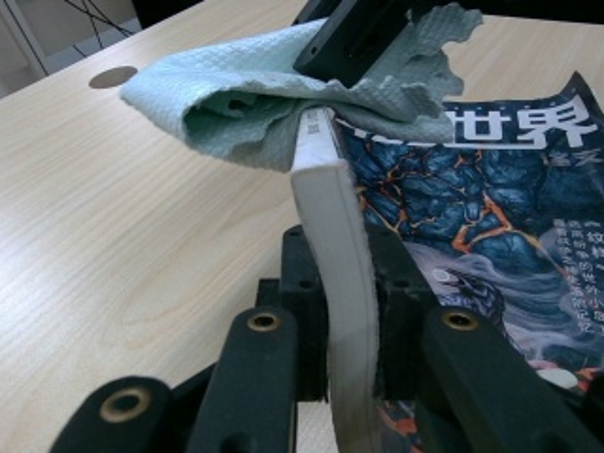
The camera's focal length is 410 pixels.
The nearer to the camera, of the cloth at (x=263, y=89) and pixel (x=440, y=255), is the cloth at (x=263, y=89).
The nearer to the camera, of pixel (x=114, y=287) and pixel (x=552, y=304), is pixel (x=552, y=304).
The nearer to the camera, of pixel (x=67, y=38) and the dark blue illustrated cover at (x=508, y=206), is the dark blue illustrated cover at (x=508, y=206).
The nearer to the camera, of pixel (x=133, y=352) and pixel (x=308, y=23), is pixel (x=308, y=23).
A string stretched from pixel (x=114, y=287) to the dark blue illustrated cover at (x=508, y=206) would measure 20.7 cm.
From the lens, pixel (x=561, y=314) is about 16.5 cm away.
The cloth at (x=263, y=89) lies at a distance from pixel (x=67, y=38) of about 144.7 cm.
